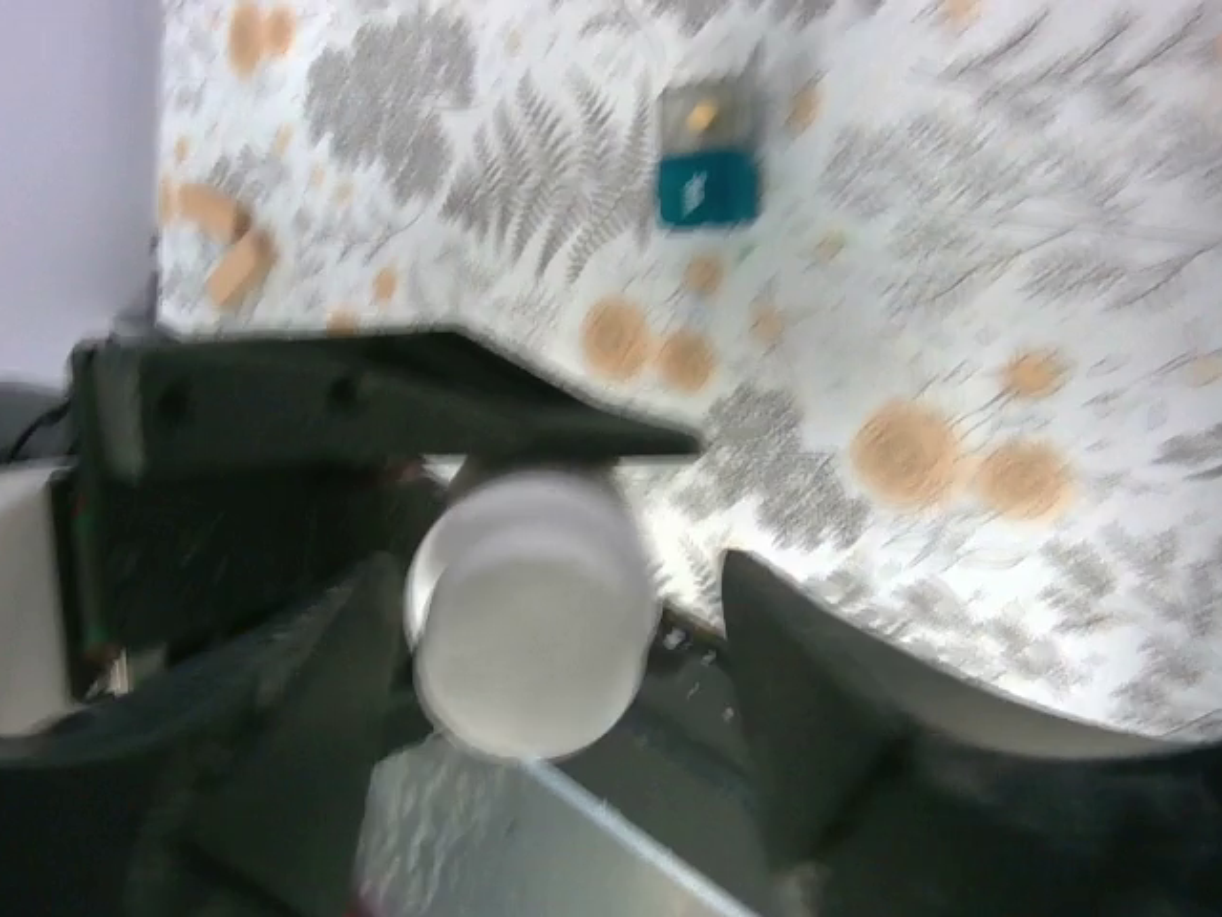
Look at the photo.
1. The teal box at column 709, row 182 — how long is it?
42 mm.
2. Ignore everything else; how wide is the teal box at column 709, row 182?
30 mm.
